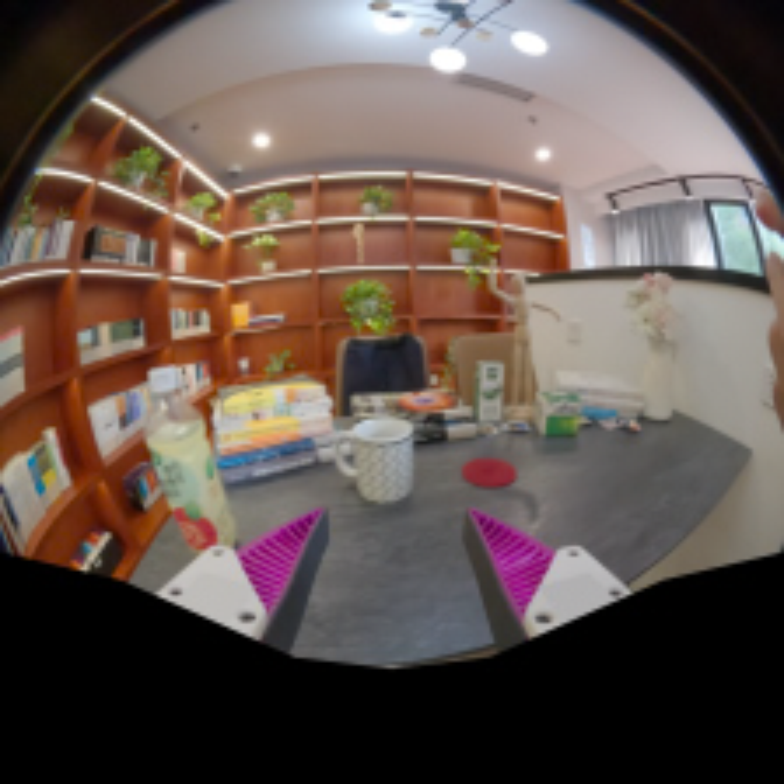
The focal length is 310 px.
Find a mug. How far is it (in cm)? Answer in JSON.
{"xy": [383, 449], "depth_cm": 36.7}
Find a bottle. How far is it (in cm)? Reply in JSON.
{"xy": [183, 460], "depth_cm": 22.3}
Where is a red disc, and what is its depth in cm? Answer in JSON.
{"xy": [488, 470], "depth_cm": 45.4}
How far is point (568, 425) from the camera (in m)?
0.545
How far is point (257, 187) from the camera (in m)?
1.997
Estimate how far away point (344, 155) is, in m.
2.005
